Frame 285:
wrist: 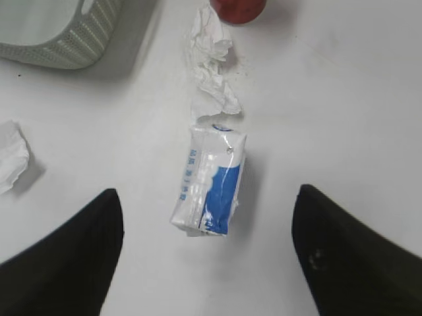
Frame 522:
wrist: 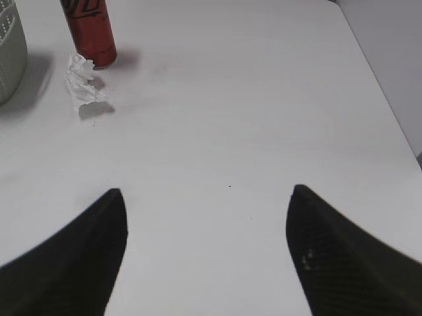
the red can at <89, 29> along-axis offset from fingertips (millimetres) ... 358
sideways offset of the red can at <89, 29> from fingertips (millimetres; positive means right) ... -151
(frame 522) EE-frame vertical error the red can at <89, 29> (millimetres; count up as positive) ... 35
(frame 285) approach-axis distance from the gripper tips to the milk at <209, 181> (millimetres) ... 70
